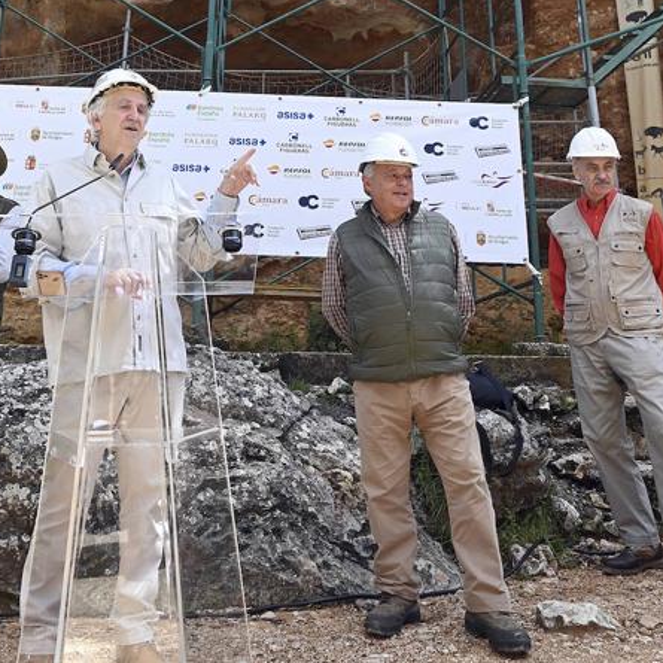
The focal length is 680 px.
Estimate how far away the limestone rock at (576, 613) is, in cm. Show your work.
Endpoints: (536, 621), (616, 621)
Physical span ≈ 31.2 cm
Apparent span = 616 − 536 = 80 px
Distance = focal length × physical span / apparent span = 680 × 31.2 / 80 = 265.2 cm
